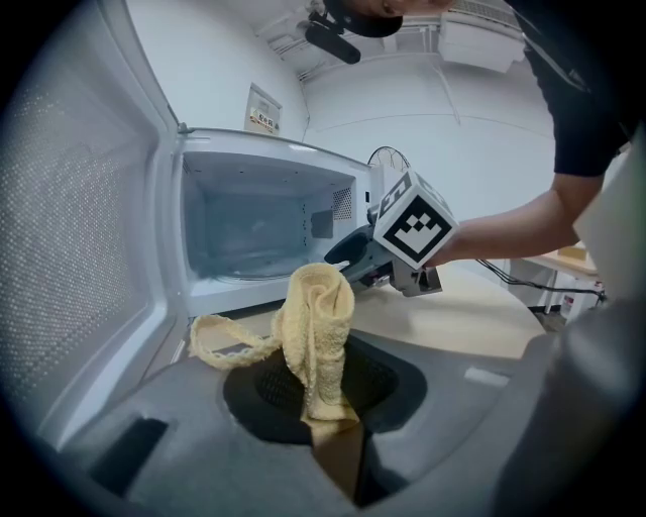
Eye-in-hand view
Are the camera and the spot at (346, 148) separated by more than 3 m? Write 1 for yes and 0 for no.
0

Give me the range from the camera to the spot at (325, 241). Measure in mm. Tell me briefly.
From the lens, the spot at (325, 241) is about 395 mm away.

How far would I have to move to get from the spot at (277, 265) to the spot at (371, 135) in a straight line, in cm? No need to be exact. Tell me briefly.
Taking depth into account, the spot at (277, 265) and the spot at (371, 135) are 179 cm apart.

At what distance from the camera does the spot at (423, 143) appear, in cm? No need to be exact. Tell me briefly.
The range from the camera to the spot at (423, 143) is 116 cm.

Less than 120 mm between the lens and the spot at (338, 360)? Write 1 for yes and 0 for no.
1

